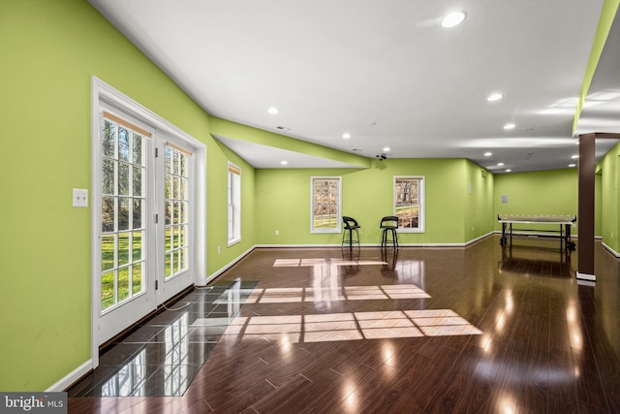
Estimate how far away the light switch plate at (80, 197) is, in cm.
191.3
